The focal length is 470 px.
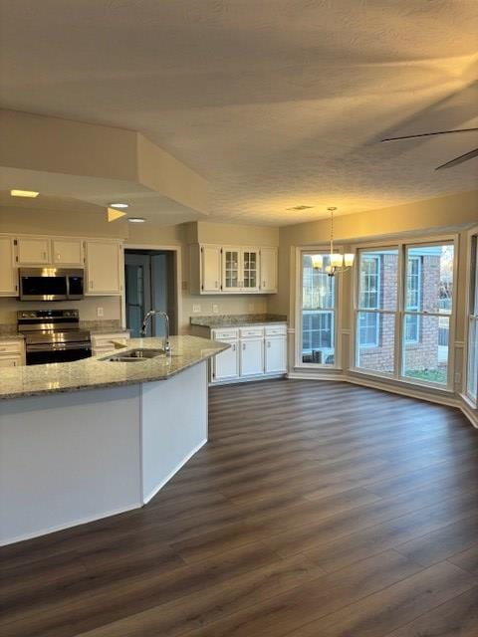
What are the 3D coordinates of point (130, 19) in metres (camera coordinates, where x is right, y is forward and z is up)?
(-0.42, 1.83, 1.16)

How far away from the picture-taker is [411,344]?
650 cm

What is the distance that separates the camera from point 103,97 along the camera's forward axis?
2.55 meters

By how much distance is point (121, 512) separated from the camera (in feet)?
10.3

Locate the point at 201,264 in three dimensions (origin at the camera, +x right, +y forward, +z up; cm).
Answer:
(-56, 703, 81)

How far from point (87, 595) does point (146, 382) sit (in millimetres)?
1270

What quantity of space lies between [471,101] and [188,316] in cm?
527

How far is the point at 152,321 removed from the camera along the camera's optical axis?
28.1ft

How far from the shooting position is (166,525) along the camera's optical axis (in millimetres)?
2969

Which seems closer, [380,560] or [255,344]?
[380,560]

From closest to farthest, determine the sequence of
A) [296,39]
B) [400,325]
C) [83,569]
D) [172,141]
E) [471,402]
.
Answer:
1. [296,39]
2. [83,569]
3. [172,141]
4. [471,402]
5. [400,325]

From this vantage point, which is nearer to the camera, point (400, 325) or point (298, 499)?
point (298, 499)

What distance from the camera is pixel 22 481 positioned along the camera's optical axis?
9.23 feet

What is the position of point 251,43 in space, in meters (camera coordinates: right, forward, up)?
(0.05, 2.01, 1.17)

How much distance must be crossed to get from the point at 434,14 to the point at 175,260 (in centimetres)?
573

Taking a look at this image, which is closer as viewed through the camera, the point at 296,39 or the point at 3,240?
the point at 296,39

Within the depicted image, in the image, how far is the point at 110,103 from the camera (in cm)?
263

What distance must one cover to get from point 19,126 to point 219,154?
4.66 feet

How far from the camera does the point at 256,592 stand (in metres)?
2.31

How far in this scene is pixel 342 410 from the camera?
562cm

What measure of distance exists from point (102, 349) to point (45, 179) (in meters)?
3.16

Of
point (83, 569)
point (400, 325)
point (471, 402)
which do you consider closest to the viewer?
point (83, 569)

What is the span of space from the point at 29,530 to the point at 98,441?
0.63 metres
